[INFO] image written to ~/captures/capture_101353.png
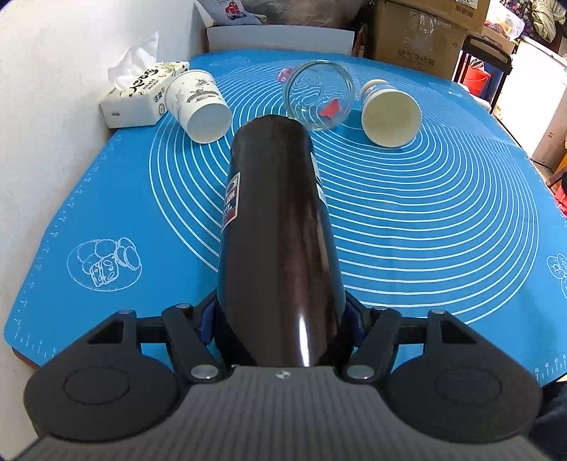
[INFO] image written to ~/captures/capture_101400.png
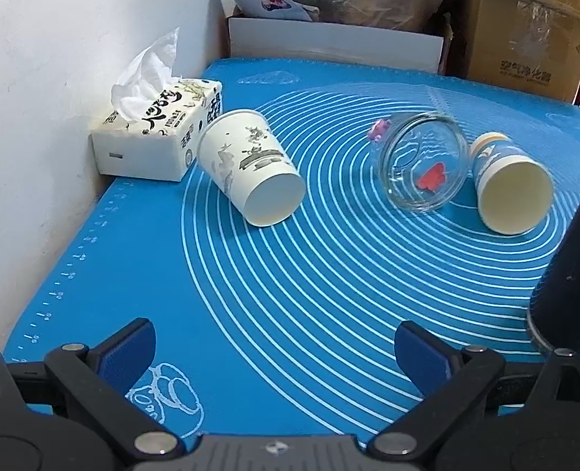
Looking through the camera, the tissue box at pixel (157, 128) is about 32.7 cm away.
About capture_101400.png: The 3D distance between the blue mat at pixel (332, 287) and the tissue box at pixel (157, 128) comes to 19.7 cm.
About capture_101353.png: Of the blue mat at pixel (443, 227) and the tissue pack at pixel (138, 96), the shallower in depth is the blue mat.
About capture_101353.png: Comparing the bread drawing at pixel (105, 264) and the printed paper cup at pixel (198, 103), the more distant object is the printed paper cup.
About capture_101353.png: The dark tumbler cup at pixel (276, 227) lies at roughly 11.8 cm from the camera.
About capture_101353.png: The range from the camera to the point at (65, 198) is 23.7 cm.
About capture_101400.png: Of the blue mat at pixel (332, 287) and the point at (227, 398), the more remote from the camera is the blue mat at pixel (332, 287).
